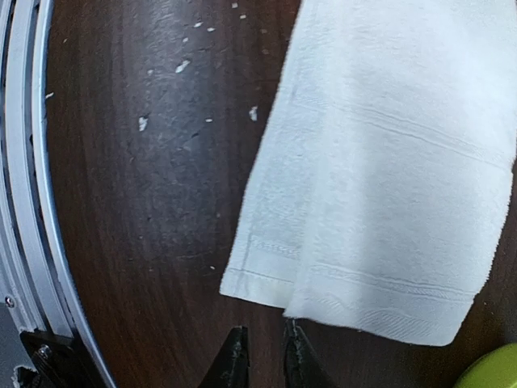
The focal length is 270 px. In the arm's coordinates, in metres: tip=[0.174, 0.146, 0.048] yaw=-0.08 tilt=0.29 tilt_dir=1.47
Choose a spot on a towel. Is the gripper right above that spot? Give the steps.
Towel: at (374, 210)
Spot straight below the gripper: (266, 293)
Error right in the picture ≈ 0.052 m
Error up in the picture ≈ 0.040 m
Picture right, in the arm's axes = (cos(yaw), sin(yaw)) = (cos(-0.08), sin(-0.08)) = (0.997, -0.080)
Picture up, in the arm's axes = (-sin(yaw), cos(yaw)) = (0.080, 0.997)
Move = error right × picture right + error up × picture up = 0.052 × (0.997, -0.080) + 0.040 × (0.080, 0.997) = (0.055, 0.036) m
Target = tip + move = (0.174, 0.146) + (0.055, 0.036) = (0.229, 0.182) m
Distance to move = √(0.055² + 0.036²) = 0.066 m
Lined up (within 0.02 m)? 0.066 ≥ 0.02, so no
